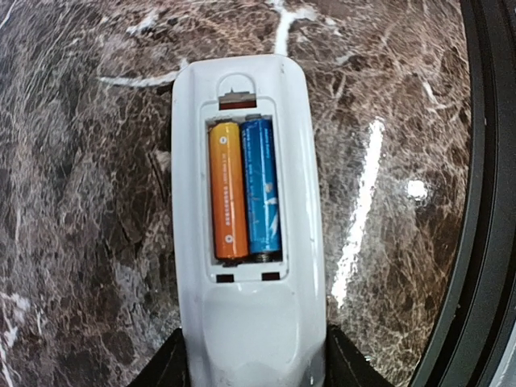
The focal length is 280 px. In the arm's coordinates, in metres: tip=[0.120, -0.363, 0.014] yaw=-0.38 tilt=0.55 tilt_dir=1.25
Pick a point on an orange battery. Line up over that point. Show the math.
Orange battery: pixel (228, 193)
Where the gripper would land: (257, 341)
Error right in the image ≈ -0.007 m
Error up in the image ≈ 0.053 m
Image right, in the arm's axes = (cos(yaw), sin(yaw)) = (cos(-0.38), sin(-0.38)) = (0.929, -0.371)
Image up, in the arm's axes = (-sin(yaw), cos(yaw)) = (0.371, 0.929)
Move = error right * image right + error up * image up = -0.007 * (0.929, -0.371) + 0.053 * (0.371, 0.929) = (0.013, 0.052) m
Goal = tip + move = (0.120, -0.363) + (0.013, 0.052) = (0.133, -0.311) m
Distance to move = sqrt(0.013^2 + 0.052^2) = 0.054 m
Already lined up (within 0.02 m)? 0.054 >= 0.02, so no
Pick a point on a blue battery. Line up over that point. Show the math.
Blue battery: pixel (256, 131)
Where the gripper would land: (257, 341)
Error right in the image ≈ 0.002 m
Error up in the image ≈ 0.073 m
Image right, in the arm's axes = (cos(yaw), sin(yaw)) = (cos(-0.38), sin(-0.38)) = (0.929, -0.371)
Image up, in the arm's axes = (-sin(yaw), cos(yaw)) = (0.371, 0.929)
Move = error right * image right + error up * image up = 0.002 * (0.929, -0.371) + 0.073 * (0.371, 0.929) = (0.029, 0.067) m
Goal = tip + move = (0.120, -0.363) + (0.029, 0.067) = (0.149, -0.296) m
Distance to move = sqrt(0.029^2 + 0.067^2) = 0.073 m
Already lined up (within 0.02 m)? 0.073 >= 0.02, so no
